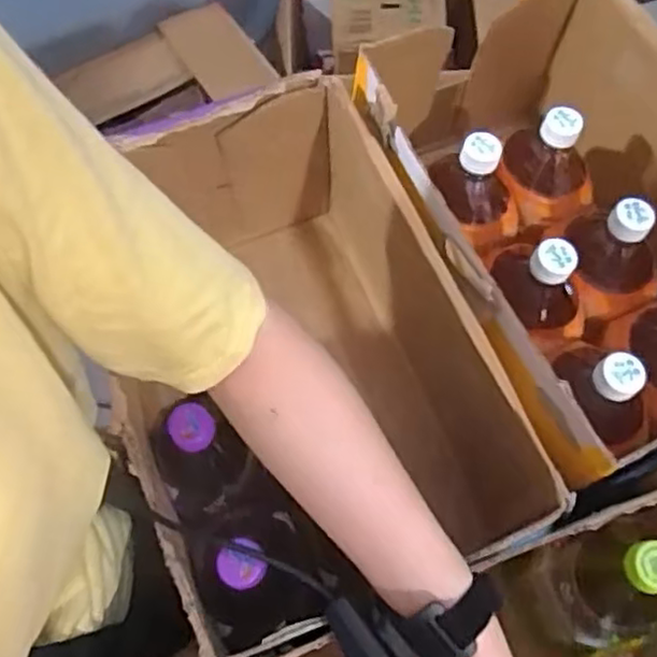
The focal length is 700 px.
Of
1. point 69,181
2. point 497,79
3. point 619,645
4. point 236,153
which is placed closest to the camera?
point 69,181

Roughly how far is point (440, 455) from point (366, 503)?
28.7cm

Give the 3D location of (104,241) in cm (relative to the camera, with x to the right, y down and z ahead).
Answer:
(-9.2, -3.6, 29.0)

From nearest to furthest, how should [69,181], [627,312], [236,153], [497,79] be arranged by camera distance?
1. [69,181]
2. [627,312]
3. [236,153]
4. [497,79]

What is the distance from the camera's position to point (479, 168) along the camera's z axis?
0.555 meters

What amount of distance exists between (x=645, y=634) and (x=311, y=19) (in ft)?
4.739

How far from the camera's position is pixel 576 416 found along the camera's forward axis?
479 mm

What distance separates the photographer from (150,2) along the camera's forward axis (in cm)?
135.8

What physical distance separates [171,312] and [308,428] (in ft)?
0.333

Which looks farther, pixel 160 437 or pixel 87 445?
pixel 160 437

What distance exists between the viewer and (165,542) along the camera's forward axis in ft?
1.484

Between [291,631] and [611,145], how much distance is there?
0.542 m

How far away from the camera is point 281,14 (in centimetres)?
160.9

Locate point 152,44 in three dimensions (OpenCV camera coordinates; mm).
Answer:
(-340, -548, 1357)

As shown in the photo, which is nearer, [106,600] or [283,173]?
[106,600]

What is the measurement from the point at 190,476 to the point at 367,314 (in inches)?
11.51

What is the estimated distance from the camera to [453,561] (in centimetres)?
38.2

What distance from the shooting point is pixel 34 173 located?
0.841 feet

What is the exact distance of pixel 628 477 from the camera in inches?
19.19

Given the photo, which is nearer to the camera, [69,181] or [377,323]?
[69,181]

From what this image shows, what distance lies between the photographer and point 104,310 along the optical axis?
31.1 centimetres

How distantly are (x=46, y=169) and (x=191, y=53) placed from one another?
49.39 inches

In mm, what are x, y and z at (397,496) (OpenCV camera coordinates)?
(37, 91, 383)
